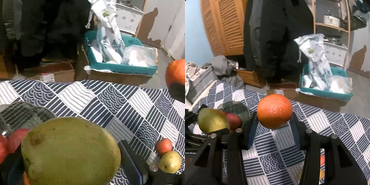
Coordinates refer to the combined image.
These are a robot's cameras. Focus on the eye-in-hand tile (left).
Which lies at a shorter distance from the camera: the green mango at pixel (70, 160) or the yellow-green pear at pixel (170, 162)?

The green mango.

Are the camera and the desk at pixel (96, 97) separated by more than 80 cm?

No.

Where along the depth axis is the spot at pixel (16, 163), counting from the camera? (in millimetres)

About 67 mm.

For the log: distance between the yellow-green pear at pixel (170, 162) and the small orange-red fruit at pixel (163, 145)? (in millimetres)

About 58 mm.

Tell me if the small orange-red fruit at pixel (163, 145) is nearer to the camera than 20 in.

Yes.

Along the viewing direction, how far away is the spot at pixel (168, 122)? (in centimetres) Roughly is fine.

About 39 cm.

